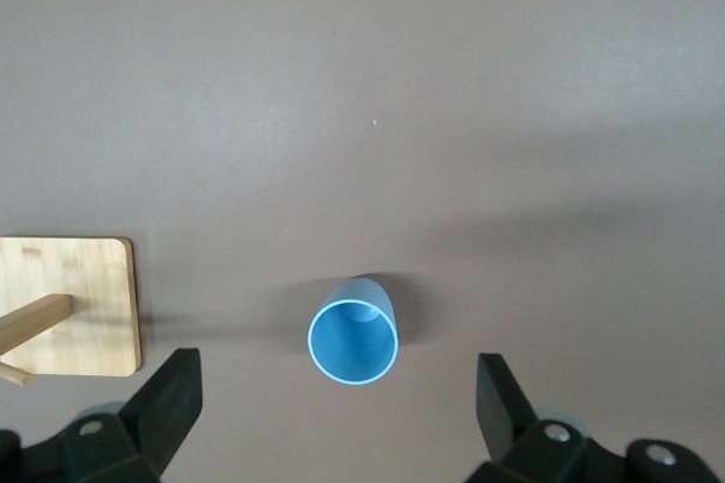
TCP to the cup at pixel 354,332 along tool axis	13 inches
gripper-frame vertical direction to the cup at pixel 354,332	down
